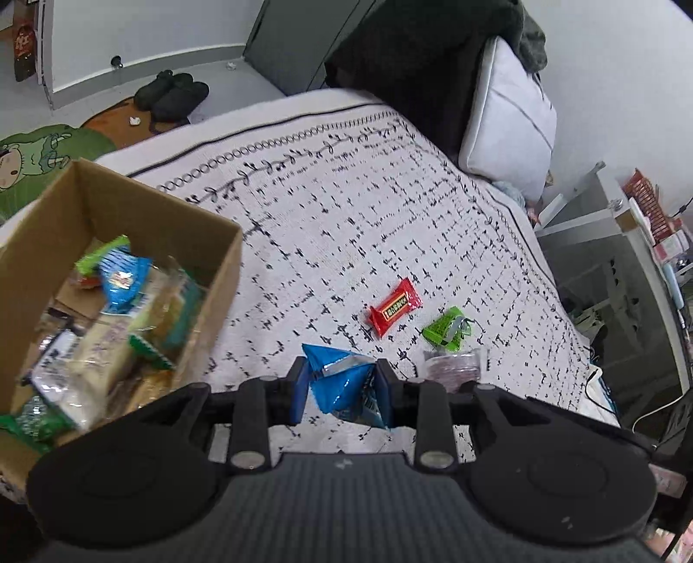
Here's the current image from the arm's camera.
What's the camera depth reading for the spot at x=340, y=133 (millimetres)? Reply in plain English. 420mm or so.
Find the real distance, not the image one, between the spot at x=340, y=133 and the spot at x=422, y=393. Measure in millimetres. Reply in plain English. Roughly 413mm.
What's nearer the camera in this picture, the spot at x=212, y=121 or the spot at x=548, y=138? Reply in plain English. The spot at x=212, y=121, I think.
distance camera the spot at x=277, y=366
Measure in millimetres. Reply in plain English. The depth is 256mm.
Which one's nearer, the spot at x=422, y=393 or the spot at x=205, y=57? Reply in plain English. The closer one is the spot at x=422, y=393.
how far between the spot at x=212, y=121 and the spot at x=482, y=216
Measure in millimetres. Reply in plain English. Somewhere around 426mm.
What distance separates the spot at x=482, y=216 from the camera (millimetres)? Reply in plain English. It's 486mm away.
